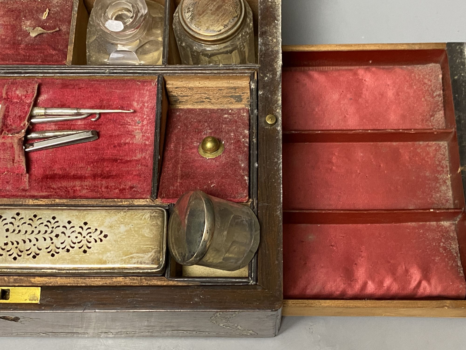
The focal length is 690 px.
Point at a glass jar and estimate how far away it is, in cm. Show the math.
Location: (212, 232)
Endpoints: (169, 221), (257, 244)
Size in pixels = √((257 − 169)² + (244 − 221)²) = 91 px
Physical size ≈ 6.4 cm
Depth = focal length × physical size / size in pixels = 690 × 6.4 / 91 = 48.5 cm
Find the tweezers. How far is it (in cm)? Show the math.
Location: (58, 138)
Endpoints: (24, 145), (97, 134)
Size in pixels = √((97 − 24)² + (145 − 134)²) = 74 px
Physical size ≈ 5.8 cm
Depth = focal length × physical size / size in pixels = 690 × 5.8 / 74 = 54.1 cm
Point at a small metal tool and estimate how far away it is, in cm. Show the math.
Location: (68, 114)
Endpoints: (29, 115), (133, 111)
Size in pixels = √((133 − 29)² + (115 − 111)²) = 104 px
Physical size ≈ 8.2 cm
Depth = focal length × physical size / size in pixels = 690 × 8.2 / 104 = 54.4 cm
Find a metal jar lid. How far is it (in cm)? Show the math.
Location: (191, 227)
Endpoints: (185, 263), (198, 190)
Size in pixels = √((198 − 185)² + (263 − 190)²) = 74 px
Physical size ≈ 5.1 cm
Depth = focal length × physical size / size in pixels = 690 × 5.1 / 74 = 47.6 cm
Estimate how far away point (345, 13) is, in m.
0.69
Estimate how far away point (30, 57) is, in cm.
57.5
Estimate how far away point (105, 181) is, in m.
0.54
